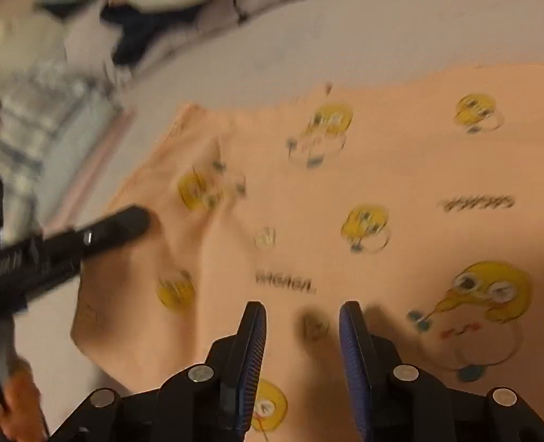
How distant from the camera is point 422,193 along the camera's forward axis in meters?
0.14

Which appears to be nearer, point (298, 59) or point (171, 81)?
point (298, 59)

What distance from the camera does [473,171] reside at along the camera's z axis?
0.407ft

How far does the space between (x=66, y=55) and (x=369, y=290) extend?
103.3 cm

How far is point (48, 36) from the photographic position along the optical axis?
770mm

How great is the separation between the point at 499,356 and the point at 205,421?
96mm

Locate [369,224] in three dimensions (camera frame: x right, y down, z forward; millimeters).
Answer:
(46, 2, 150)

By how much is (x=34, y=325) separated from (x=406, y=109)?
609 mm

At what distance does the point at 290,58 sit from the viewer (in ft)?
1.02

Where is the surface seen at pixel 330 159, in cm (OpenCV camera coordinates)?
(3.4, -3.6, 18.8)

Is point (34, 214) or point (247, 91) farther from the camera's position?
point (34, 214)

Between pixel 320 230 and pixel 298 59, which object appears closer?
pixel 320 230

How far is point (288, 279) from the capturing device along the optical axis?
0.528 ft

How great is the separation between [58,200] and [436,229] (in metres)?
0.54

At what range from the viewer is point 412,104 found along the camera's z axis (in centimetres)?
17.2

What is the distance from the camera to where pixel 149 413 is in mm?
67

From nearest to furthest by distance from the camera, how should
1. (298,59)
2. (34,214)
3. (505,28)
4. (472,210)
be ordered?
(472,210), (505,28), (298,59), (34,214)

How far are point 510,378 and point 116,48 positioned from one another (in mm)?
804

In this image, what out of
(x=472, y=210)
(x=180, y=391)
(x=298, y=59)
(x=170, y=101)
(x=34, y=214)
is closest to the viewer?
(x=180, y=391)

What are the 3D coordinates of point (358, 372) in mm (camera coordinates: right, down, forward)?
(22, 39, 76)

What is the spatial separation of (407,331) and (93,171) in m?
0.50

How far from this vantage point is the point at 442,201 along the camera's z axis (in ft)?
0.42

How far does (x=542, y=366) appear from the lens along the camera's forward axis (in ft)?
0.24
